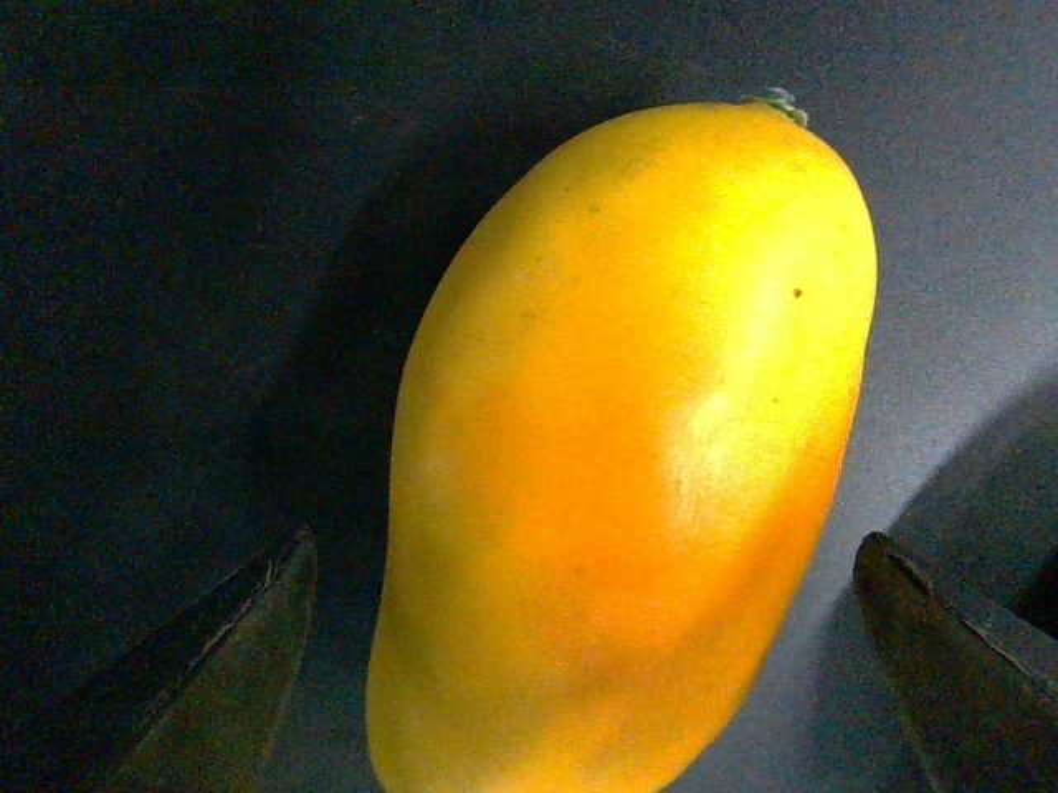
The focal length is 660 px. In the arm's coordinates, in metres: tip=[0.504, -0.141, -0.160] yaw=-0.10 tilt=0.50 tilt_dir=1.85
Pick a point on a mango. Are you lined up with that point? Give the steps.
Mango: at (629, 448)
Going straight down, the gripper lands at: (581, 551)
Gap right in the image ≈ 0.008 m
Gap up in the image ≈ 0.020 m
Image right, in the arm's axes = (cos(yaw), sin(yaw)) = (cos(-0.10), sin(-0.10)) = (0.995, -0.100)
Image up, in the arm's axes = (-sin(yaw), cos(yaw)) = (0.100, 0.995)
Move = gap right × image right + gap up × image up = 0.008 × (0.995, -0.100) + 0.020 × (0.100, 0.995) = (0.010, 0.019) m
New position = tip + move = (0.504, -0.141) + (0.010, 0.019) = (0.514, -0.122) m
Length of the move = √(0.010² + 0.019²) = 0.021 m
Lined up (within 0.02 m)? 0.021 ≥ 0.02, so no
